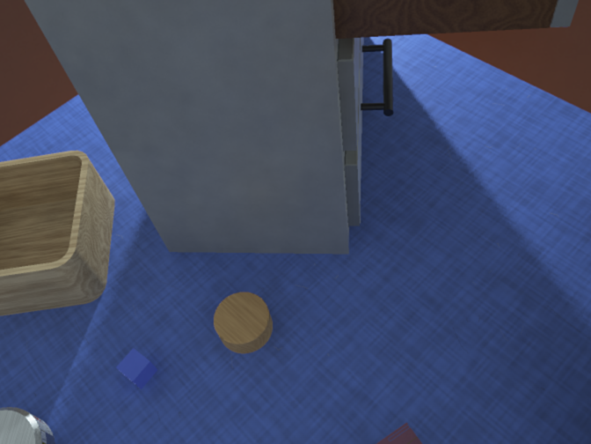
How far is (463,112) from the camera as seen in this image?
2.278 ft

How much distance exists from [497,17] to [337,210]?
0.221 meters

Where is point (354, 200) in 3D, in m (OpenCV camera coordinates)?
(0.059, -0.021, 0.561)

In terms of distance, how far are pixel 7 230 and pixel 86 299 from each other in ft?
0.526

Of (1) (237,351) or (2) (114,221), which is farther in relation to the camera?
(2) (114,221)

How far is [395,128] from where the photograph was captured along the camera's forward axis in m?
0.693

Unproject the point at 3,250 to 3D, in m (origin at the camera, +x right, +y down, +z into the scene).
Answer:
(-0.343, 0.034, 0.653)

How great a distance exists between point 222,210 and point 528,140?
0.365 meters

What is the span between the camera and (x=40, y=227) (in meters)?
0.666

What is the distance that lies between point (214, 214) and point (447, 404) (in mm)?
279

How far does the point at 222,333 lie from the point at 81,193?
21.4 centimetres

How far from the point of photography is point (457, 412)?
49.9cm

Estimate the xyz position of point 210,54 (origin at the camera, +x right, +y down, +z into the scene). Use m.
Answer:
(-0.059, -0.117, 0.391)

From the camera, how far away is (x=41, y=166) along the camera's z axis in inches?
24.86

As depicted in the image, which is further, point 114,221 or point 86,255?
point 114,221

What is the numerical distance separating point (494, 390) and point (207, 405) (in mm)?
260

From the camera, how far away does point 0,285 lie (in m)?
0.556

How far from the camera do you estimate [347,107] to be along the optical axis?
1.497 feet

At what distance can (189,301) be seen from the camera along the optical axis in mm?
590

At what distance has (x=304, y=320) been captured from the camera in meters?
0.564
